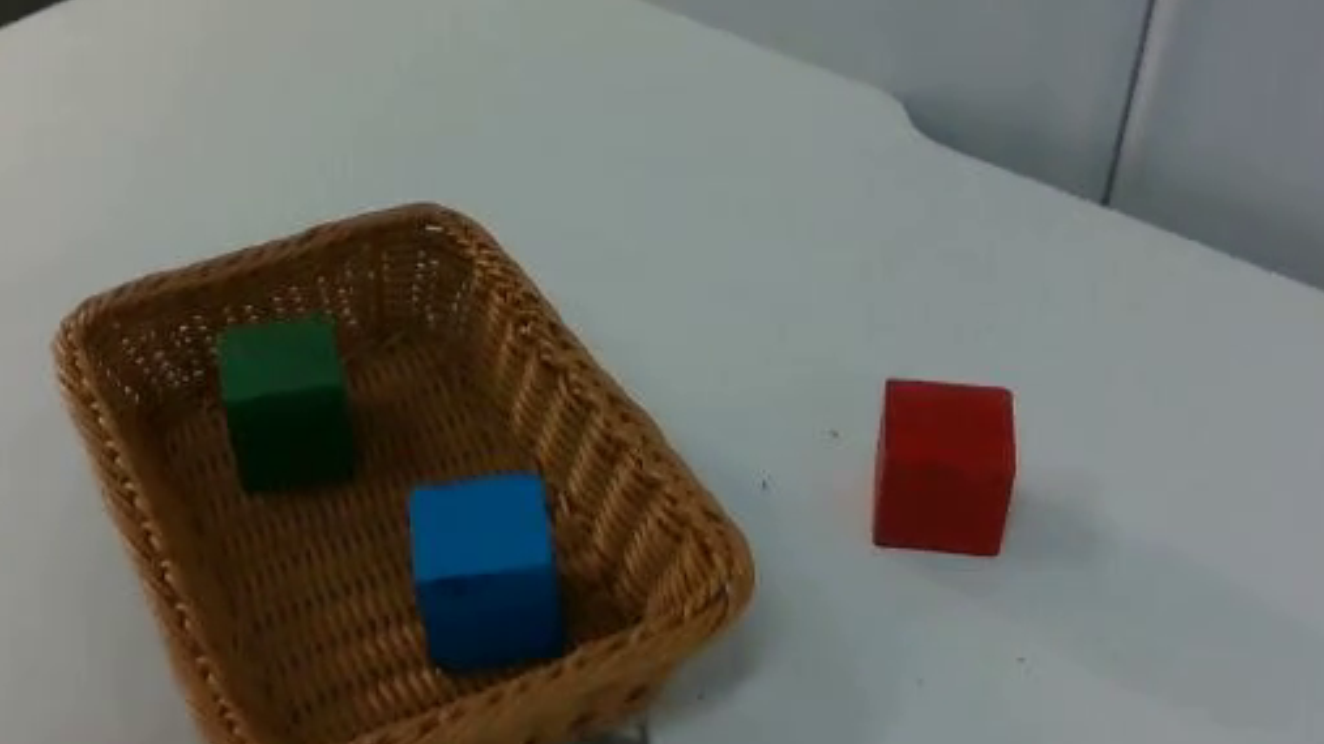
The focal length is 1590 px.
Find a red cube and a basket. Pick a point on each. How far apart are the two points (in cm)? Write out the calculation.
Red cube: at (946, 468), depth ~ 60.5 cm
Basket: at (278, 593), depth ~ 62.5 cm
Offset in the image plane ~ 26.1 cm
Depth offset = 62.5 - 60.5 = 2.0 cm
Total distance = sqrt(offset in the image plane**2 + depth offset**2) = sqrt(26.1**2 + 2.0**2) = 26.2 cm
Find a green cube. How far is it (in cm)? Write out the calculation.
Location: (278, 366)
Edges: (274, 324), (298, 487)
Span in pixels = sqrt((298 - 274)**2 + (487 - 324)**2) = 165 px
Physical span ~ 6.9 cm
Depth = focal length * physical span / span in pixels = 1590 * 6.9 / 165 = 66.5 cm
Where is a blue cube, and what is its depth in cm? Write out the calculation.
Location: (487, 588)
Edges: (470, 482), (498, 663)
Span in pixels = sqrt((498 - 470)**2 + (663 - 482)**2) = 183 px
Physical span ~ 6.7 cm
Depth = focal length * physical span / span in pixels = 1590 * 6.7 / 183 = 58.2 cm
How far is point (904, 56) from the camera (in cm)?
88.8
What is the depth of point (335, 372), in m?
0.646
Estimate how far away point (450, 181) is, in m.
0.858
